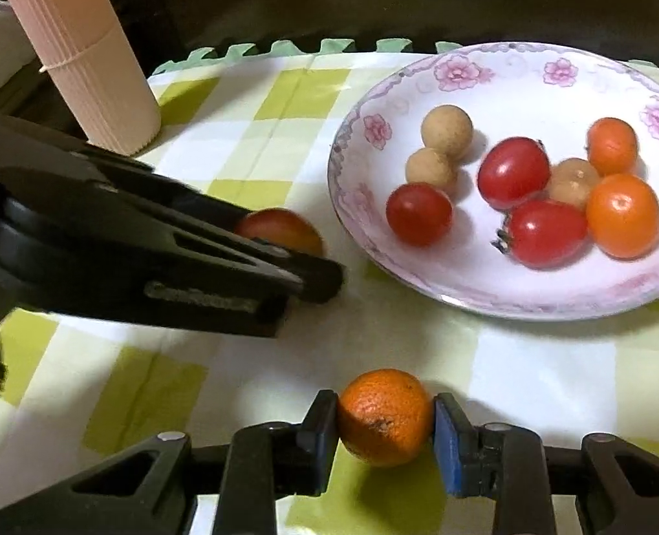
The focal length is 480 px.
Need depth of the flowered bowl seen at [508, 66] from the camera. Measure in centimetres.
24.9 cm
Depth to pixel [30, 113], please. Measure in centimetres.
35.3 cm
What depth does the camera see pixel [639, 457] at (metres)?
0.070 m
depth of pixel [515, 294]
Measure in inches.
7.1 in
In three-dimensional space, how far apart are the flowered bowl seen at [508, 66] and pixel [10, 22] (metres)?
0.384 m
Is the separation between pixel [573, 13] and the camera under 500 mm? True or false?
true
